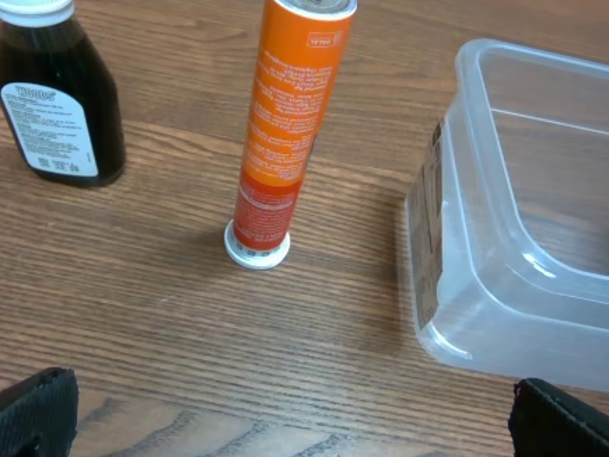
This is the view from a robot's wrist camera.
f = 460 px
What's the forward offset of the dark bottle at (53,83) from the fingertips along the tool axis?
~12.5cm

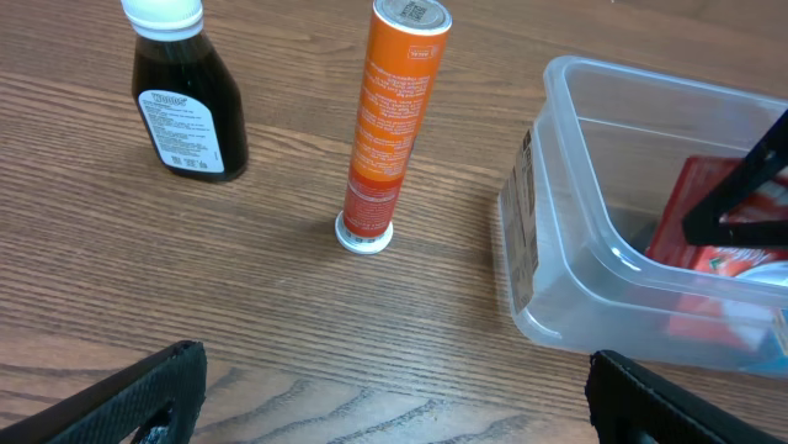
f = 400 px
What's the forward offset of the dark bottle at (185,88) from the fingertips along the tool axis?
~12.5cm

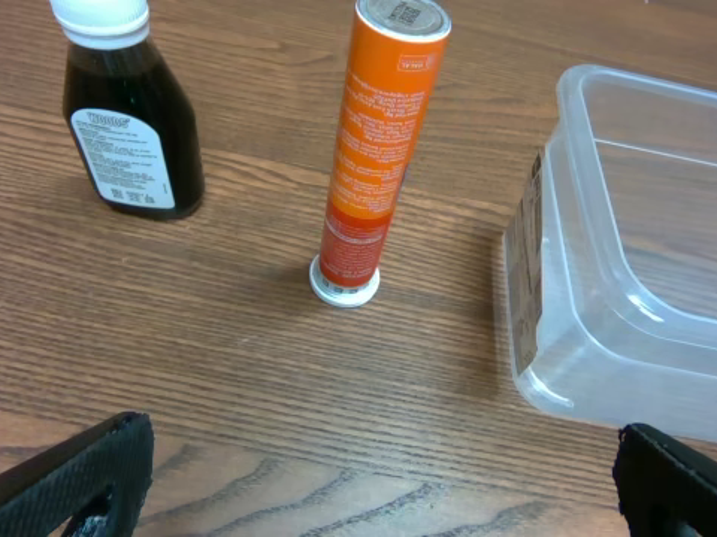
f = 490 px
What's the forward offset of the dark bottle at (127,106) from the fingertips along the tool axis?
~12.5cm

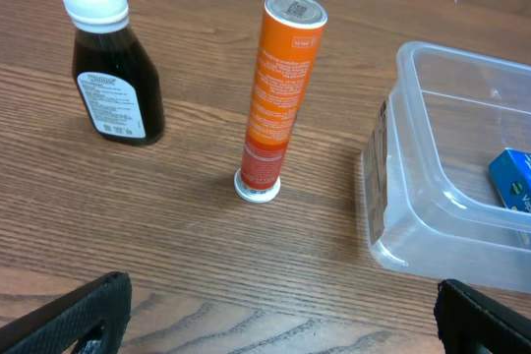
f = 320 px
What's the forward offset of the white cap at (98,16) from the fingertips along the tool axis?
~11.3cm

